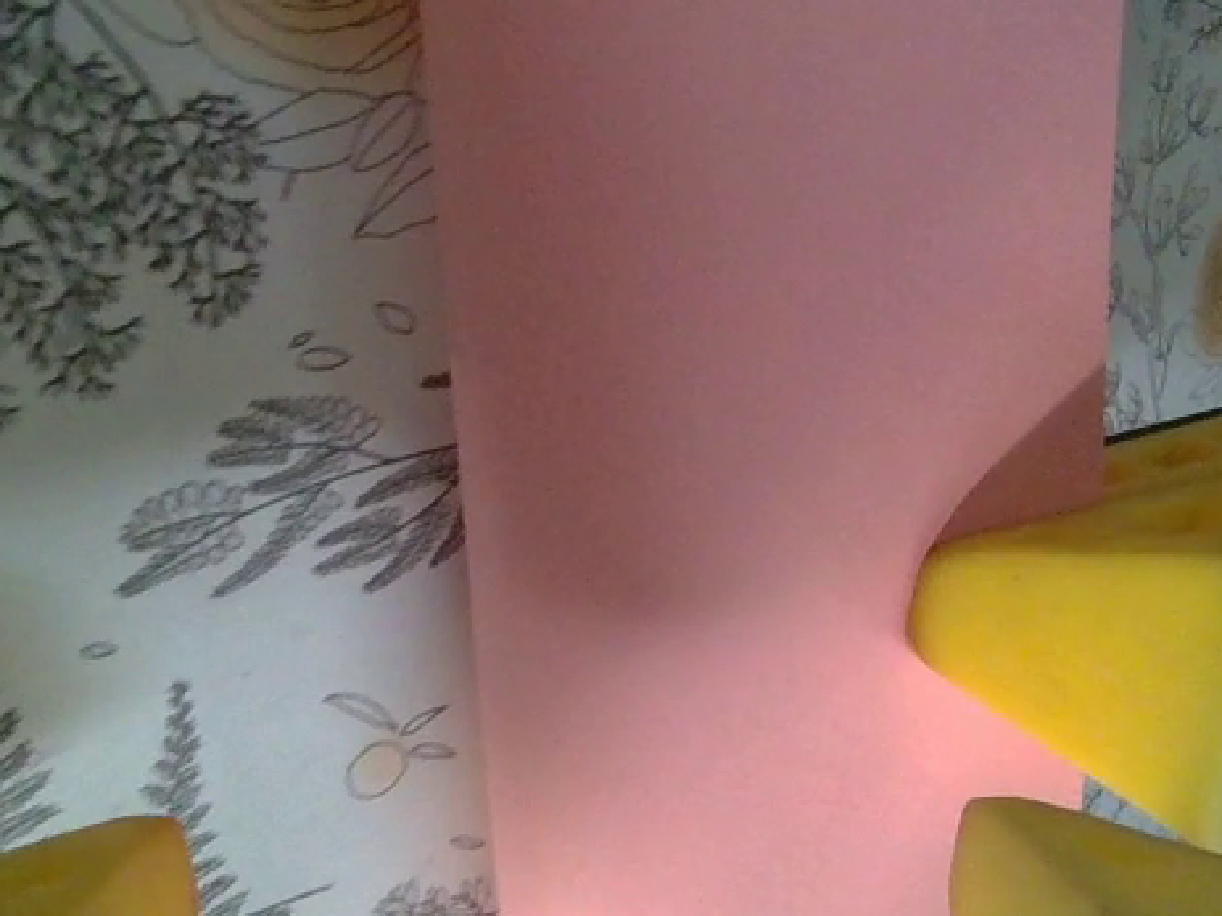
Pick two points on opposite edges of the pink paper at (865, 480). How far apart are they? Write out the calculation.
True span ~ 7.8 cm
Edge pixels: (465, 480), (1093, 480)
Span in pixels = 1093 - 465 = 628 px
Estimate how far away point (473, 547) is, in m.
0.125
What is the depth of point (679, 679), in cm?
12.0
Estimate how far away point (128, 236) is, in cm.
10.1
